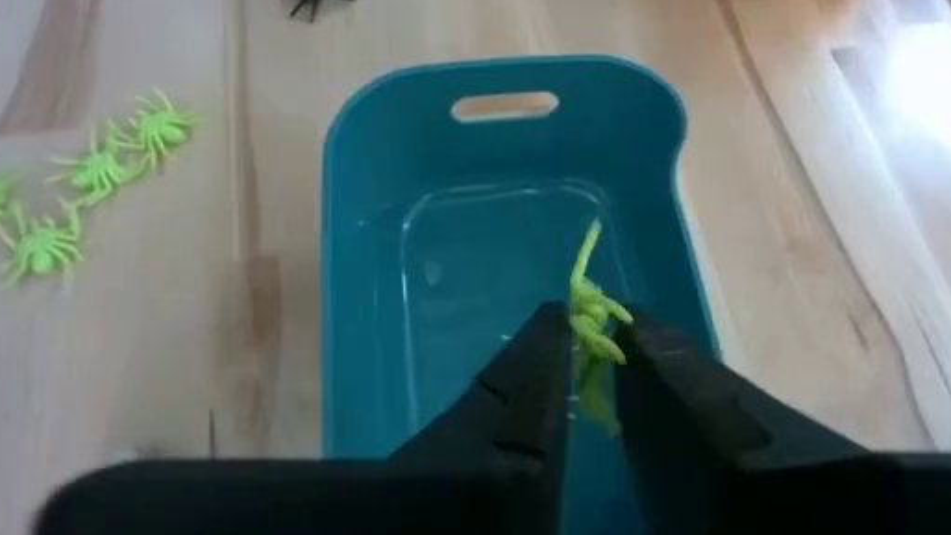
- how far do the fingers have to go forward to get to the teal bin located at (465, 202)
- 11.0 cm.
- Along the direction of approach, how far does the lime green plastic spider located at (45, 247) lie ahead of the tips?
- It's 9.1 cm.
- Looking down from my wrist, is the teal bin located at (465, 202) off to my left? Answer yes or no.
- yes
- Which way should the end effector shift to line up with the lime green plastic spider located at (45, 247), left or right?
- I'd say left.
